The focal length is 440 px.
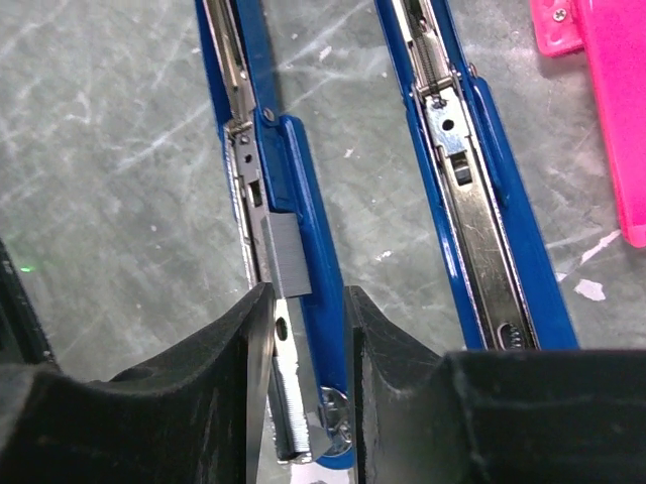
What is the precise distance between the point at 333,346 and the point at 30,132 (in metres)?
0.27

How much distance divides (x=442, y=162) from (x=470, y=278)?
3.9 centimetres

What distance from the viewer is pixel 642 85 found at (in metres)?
0.13

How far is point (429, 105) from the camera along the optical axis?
0.15m

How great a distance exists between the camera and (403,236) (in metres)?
0.18

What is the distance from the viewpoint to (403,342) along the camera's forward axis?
0.299 ft

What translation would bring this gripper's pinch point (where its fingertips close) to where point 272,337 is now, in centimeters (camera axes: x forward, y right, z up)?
(-0.4, -1.2, -1.4)

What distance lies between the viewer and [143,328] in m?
0.24

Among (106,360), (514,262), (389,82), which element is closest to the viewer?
(514,262)

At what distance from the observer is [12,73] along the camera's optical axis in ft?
1.04

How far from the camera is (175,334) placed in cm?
23.1

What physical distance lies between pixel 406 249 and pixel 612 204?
0.237ft

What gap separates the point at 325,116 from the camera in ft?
0.64

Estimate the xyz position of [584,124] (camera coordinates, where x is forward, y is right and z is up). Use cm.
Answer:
(14.9, 9.0, 4.0)

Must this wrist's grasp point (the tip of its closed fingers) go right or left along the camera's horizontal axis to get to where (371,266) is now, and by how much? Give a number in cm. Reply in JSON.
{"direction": "right", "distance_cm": 2.5}

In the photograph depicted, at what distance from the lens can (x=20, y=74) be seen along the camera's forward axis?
1.023ft

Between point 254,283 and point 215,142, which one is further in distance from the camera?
point 215,142

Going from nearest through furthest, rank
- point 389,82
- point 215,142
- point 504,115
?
1. point 504,115
2. point 389,82
3. point 215,142

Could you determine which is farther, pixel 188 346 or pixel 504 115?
pixel 504 115

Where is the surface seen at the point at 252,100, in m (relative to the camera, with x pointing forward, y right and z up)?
(0.185, -0.030, 0.060)

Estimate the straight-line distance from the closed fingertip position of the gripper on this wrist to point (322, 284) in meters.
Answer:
0.03

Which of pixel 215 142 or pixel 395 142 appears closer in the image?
pixel 395 142

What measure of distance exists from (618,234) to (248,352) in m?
0.12

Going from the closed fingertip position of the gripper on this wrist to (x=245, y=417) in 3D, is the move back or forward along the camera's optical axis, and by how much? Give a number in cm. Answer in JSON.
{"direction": "back", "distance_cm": 5.2}

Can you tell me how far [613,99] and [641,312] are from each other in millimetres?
68

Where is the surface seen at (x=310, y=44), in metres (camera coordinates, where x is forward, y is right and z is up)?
(0.201, -0.006, 0.091)

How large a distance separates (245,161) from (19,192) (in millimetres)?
217
